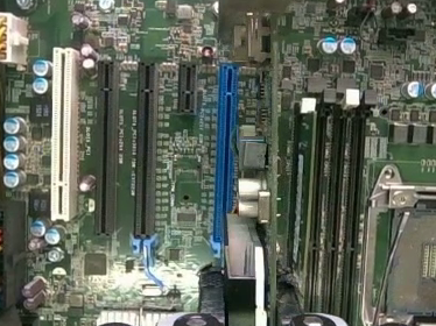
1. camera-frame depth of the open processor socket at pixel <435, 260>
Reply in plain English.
It's about 10 in away.
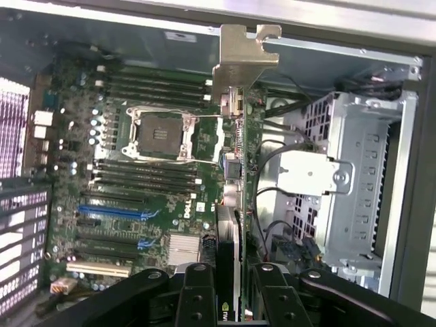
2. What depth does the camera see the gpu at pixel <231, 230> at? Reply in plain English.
I'd estimate 5 in.
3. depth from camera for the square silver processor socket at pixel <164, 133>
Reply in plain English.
The square silver processor socket at pixel <164, 133> sits about 15 in away.
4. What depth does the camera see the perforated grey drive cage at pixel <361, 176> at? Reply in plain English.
Somewhere near 12 in.
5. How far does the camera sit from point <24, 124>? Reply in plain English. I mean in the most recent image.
I'd say 13 in.
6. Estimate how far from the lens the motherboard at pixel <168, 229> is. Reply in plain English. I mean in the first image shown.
Depth: 10 in.
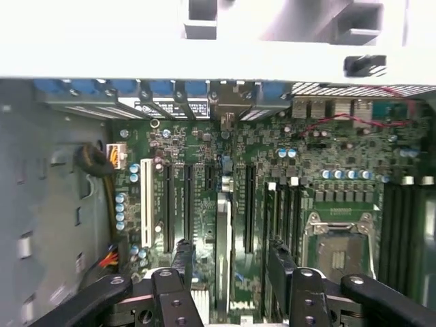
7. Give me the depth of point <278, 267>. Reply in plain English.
Roughly 5 in from the viewpoint.
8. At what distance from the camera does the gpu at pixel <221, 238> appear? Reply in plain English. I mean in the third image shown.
Looks like 8 in.
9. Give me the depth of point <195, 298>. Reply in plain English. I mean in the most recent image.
I'd estimate 11 in.
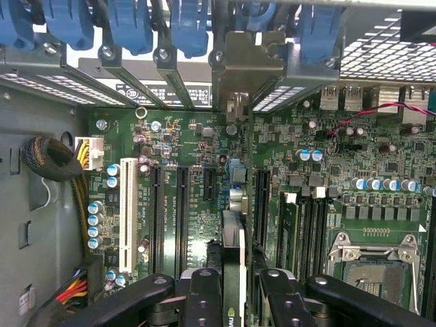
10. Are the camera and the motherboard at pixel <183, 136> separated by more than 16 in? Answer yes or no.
No
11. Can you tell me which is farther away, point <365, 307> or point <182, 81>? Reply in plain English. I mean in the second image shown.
That's point <182, 81>.
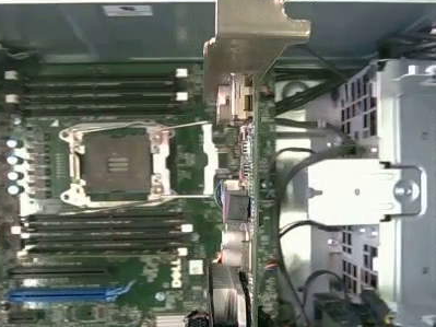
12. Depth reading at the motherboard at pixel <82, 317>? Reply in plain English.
About 15 in.
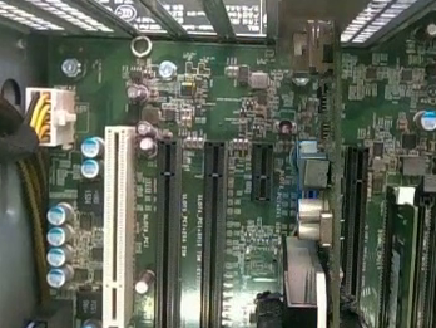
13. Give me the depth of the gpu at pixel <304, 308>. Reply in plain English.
Close to 5 in.
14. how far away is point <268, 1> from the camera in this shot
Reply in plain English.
6 in.
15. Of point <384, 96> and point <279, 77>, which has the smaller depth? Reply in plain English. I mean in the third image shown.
That's point <279, 77>.
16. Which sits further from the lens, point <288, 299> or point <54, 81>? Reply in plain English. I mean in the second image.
Point <54, 81> lies farther out.
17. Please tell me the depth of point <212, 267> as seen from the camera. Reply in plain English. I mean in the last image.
Point <212, 267> sits about 9 in away.
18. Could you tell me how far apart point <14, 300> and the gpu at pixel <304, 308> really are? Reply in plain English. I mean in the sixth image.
Estimated: 6 in.
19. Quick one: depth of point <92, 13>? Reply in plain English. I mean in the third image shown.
Looks like 11 in.
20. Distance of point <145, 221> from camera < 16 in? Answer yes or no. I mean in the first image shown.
Yes
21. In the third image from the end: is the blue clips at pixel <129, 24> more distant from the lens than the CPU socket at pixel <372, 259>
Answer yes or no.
No
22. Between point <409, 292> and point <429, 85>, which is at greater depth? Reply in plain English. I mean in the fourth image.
Point <409, 292> is deeper.
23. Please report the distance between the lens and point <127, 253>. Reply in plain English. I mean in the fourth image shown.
The camera is 8 in from point <127, 253>.
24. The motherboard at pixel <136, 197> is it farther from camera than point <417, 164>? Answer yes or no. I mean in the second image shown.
Yes
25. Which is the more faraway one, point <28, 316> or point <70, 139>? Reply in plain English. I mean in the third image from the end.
The farther one is point <70, 139>.
